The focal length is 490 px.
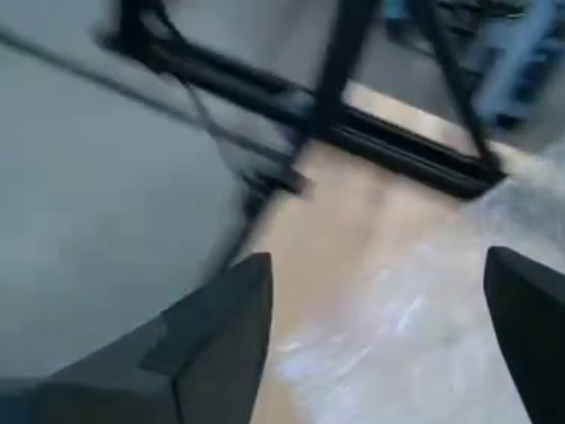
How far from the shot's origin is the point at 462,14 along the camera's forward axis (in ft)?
7.55

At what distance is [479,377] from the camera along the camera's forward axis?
0.38 metres

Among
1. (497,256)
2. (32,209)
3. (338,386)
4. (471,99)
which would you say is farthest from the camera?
(32,209)

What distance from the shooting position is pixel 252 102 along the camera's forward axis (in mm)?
589

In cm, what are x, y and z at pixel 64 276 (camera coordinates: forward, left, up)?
(135.7, 56.5, -16.7)

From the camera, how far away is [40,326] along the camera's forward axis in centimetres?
124.5

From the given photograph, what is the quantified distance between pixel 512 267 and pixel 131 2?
0.58 m

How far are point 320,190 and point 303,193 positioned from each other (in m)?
0.02

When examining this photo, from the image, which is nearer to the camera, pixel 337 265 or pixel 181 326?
pixel 181 326

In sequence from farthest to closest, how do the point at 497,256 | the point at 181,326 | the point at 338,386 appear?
the point at 338,386, the point at 497,256, the point at 181,326

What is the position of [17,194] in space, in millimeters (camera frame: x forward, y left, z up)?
(1515, 765, 53)

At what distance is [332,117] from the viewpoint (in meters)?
0.56

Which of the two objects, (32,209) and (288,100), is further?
(32,209)

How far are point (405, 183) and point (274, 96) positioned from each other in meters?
0.19

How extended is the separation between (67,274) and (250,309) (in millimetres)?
1399

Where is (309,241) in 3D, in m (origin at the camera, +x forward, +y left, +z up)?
(0.447, -0.026, -0.026)

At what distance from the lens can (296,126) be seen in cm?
57.7

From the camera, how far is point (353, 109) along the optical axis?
57.5 cm

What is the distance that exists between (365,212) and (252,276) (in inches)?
16.39

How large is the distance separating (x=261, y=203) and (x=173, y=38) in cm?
26.7

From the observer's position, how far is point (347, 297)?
40.8cm

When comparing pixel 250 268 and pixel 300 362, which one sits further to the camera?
pixel 300 362

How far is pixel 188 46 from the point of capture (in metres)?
0.61
